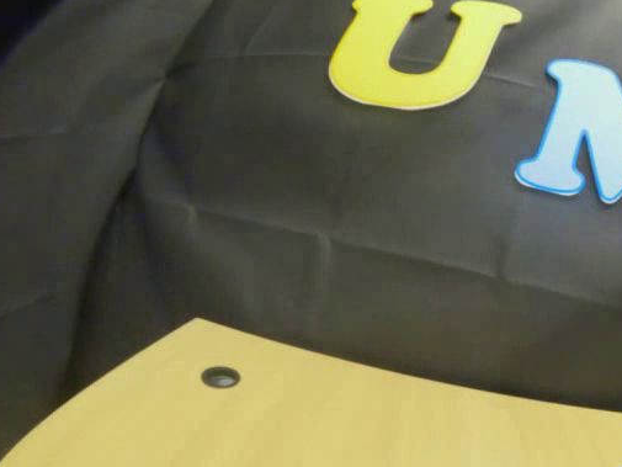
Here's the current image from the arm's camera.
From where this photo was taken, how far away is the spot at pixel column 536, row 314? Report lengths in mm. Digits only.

617

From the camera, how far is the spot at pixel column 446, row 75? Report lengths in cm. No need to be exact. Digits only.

69

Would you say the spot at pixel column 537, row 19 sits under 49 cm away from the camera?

No

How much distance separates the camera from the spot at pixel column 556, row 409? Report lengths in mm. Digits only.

531

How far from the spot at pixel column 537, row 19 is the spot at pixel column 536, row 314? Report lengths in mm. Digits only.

696

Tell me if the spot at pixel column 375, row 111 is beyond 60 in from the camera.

No

